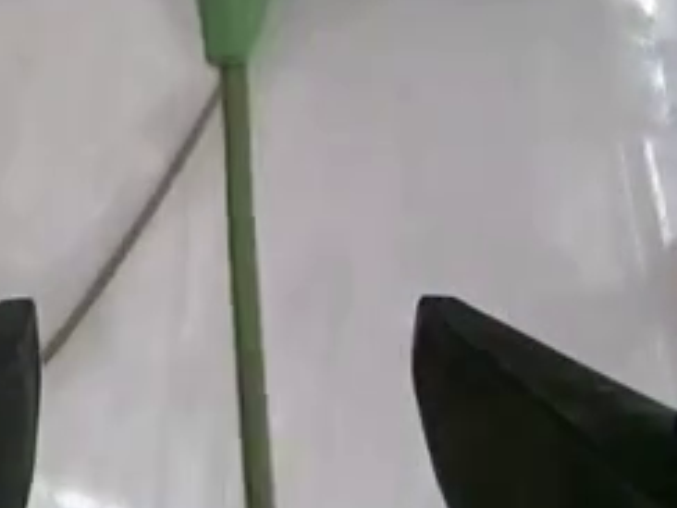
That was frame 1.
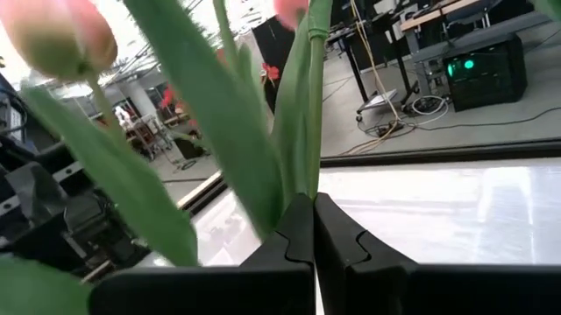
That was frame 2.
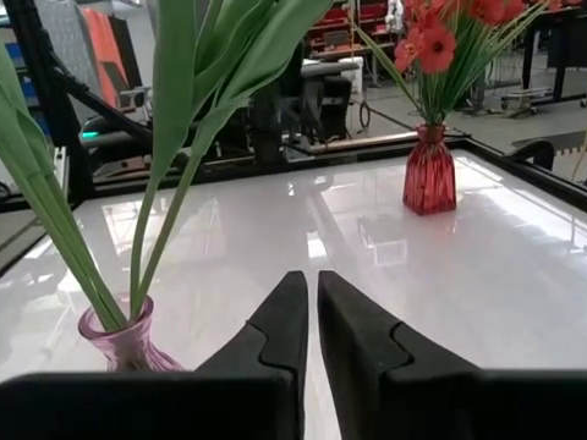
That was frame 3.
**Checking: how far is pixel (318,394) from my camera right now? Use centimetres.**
The camera is 27.1 centimeters from pixel (318,394).

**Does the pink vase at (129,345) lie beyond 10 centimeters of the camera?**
yes

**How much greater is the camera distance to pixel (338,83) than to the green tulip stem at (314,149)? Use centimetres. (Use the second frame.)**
Around 488.8 centimeters, I think.

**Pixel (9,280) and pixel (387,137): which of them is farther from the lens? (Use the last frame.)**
Pixel (387,137) is farther.

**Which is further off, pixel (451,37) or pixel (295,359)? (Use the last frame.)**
The farther one is pixel (451,37).

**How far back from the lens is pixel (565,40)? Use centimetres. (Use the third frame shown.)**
Depth: 370.3 centimeters.

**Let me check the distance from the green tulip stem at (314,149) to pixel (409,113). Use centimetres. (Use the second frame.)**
306.7 centimeters

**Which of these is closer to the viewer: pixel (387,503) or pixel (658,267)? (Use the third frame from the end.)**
Pixel (387,503), I think.

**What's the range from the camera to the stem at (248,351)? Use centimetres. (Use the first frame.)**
Its depth is about 36.0 centimeters.

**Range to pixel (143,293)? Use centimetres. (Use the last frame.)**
Roughly 16.5 centimeters.

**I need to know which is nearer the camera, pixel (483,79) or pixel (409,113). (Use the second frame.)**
Pixel (483,79).

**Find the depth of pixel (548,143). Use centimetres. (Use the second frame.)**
About 37.3 centimeters.

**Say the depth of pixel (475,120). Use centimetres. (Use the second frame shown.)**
Approximately 224.4 centimeters.

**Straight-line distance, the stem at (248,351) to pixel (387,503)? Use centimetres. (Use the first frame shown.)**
Somewhere around 8.2 centimeters.

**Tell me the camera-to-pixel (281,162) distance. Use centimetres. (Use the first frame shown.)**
41.6 centimeters from the camera.

